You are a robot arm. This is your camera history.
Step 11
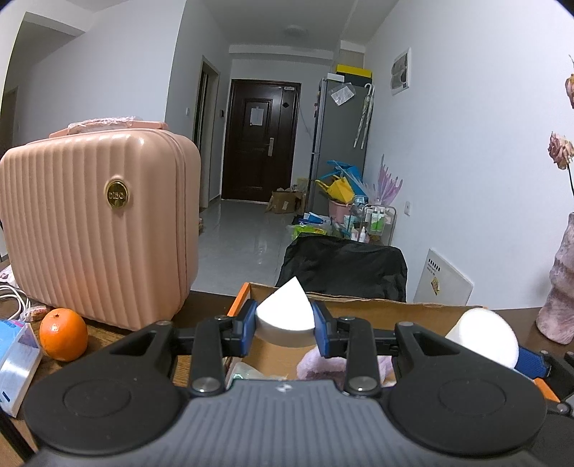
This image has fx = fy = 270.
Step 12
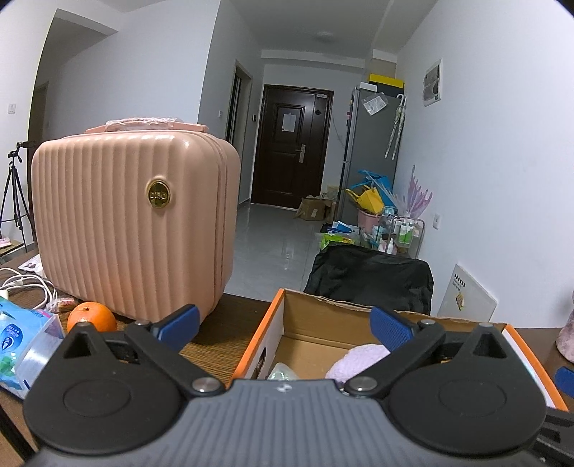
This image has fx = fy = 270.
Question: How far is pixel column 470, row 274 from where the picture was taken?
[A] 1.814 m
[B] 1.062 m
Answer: [B]

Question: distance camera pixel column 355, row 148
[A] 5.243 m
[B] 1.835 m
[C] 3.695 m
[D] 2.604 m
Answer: [D]

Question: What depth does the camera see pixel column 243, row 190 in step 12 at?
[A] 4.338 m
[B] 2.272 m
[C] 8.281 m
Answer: [A]

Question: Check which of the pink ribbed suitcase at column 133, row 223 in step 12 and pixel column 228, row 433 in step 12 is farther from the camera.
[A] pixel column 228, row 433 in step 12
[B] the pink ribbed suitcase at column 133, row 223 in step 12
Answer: [B]

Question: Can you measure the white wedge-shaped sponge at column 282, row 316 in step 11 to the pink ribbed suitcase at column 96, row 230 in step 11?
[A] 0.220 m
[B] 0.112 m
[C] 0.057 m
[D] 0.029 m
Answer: [A]

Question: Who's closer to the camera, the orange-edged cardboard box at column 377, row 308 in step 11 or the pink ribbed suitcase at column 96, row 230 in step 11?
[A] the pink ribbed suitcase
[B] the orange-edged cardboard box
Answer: [A]

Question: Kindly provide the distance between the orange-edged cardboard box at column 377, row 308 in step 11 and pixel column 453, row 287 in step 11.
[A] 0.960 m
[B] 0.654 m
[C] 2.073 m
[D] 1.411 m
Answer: [A]

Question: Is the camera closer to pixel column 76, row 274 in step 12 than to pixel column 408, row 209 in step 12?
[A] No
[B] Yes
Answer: [B]

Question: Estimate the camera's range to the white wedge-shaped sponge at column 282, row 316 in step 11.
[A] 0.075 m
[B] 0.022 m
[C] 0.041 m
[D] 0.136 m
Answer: [D]

